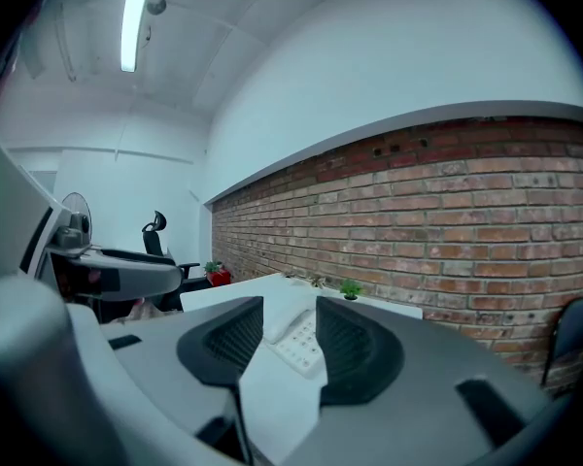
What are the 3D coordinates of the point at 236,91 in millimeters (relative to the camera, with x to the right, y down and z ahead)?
(-700, -1805, 1343)

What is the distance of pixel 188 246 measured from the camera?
1.987 metres

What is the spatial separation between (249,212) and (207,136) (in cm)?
208.8

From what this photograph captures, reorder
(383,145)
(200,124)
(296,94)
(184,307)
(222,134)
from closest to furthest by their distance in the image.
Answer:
(184,307) → (383,145) → (296,94) → (222,134) → (200,124)

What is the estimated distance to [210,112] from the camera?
6.489 ft

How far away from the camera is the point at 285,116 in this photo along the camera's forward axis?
71.1 centimetres

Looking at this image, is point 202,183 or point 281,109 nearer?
point 281,109

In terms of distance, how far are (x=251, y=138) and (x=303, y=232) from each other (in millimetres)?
837

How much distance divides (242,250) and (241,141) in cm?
100.6

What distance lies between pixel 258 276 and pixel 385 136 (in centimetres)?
119.8

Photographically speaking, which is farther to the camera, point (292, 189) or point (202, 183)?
point (202, 183)

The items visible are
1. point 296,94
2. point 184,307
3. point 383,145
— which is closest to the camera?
point 184,307

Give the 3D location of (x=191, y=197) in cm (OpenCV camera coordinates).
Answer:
(-158.2, -55.1, 202.0)

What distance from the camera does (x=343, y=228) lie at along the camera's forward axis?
645 millimetres

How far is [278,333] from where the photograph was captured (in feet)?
1.029

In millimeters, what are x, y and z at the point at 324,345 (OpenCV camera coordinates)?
(25, 88, 98)

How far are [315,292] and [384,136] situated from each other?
72.8cm

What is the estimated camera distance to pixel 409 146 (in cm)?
42.3

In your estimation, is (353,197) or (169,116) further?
(169,116)

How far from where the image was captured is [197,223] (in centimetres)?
209.3

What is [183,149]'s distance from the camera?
6.070 ft

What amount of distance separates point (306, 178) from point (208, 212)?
194.0cm

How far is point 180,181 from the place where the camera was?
1.880 metres
